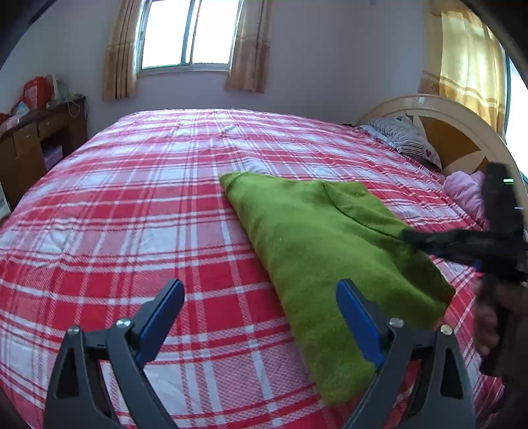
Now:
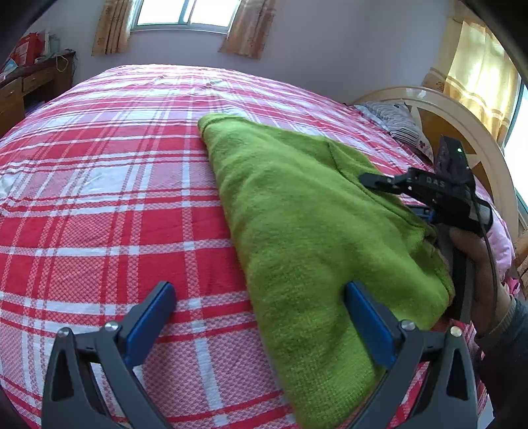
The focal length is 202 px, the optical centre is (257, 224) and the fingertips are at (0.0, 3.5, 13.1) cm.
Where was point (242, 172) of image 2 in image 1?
[266, 227]
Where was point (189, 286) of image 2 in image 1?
[243, 317]
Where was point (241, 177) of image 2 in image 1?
[266, 231]
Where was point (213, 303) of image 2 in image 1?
[261, 327]
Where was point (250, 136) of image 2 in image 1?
[267, 192]
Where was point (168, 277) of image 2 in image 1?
[227, 312]
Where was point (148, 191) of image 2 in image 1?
[198, 249]
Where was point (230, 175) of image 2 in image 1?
[258, 230]
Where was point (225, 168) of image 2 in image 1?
[253, 225]
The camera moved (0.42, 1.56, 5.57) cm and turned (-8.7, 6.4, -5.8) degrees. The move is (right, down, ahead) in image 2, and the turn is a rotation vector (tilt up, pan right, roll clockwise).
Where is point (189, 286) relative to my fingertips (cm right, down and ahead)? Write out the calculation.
Same point in image 1: (243, 317)
Lens distortion: too large to triangulate
Estimated depth ≈ 11.6 cm
Right of the camera ≈ -4.2 cm
Down from the camera ≈ 3.8 cm
From the fingertips = (right, down, depth) − fingertips = (-4.2, 3.8, 11.6) − (0.0, 3.5, 13.1) = (-4.2, 0.3, -1.5) cm
Between the fingers? maybe
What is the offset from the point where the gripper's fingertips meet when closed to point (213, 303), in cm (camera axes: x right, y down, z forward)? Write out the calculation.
Same point in image 1: (261, 327)
Lens distortion: too large to triangulate
Estimated depth ≈ 11.3 cm
Right of the camera ≈ -2.7 cm
Down from the camera ≈ 4.7 cm
From the fingertips = (right, down, depth) − fingertips = (-2.7, 4.7, 11.3) − (0.0, 3.5, 13.1) = (-2.7, 1.2, -1.8) cm
Between the fingers? maybe
